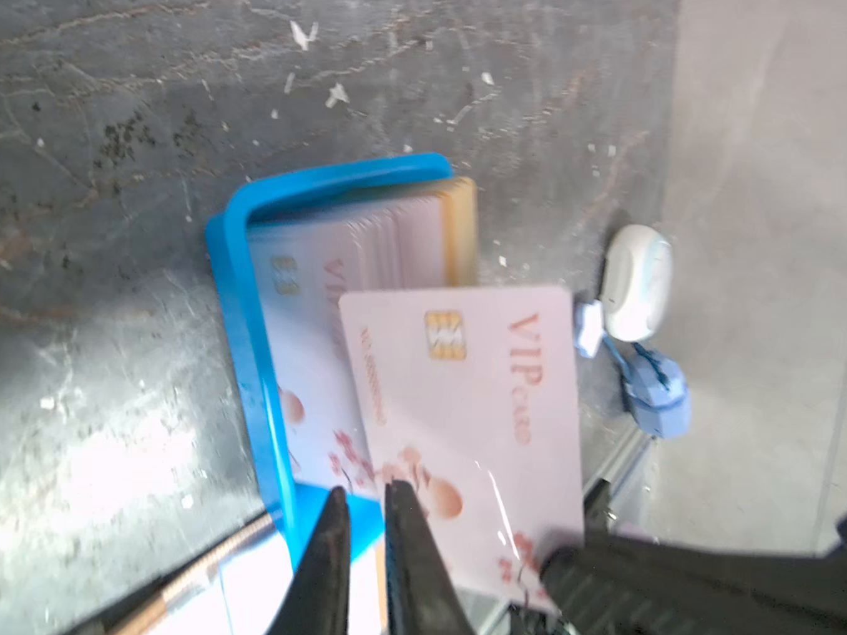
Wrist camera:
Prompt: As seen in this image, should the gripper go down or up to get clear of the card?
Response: Down

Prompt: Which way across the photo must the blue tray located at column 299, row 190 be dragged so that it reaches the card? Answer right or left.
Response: Right

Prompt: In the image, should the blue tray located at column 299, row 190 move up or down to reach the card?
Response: Down

